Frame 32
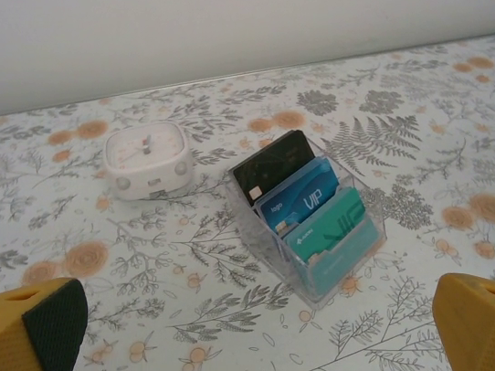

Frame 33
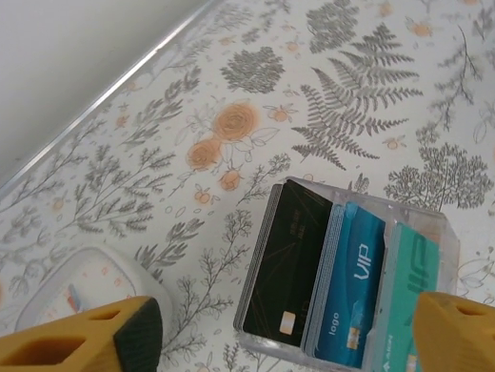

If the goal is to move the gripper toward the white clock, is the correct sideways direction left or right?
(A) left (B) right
A
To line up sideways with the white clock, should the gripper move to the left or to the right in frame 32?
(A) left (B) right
A
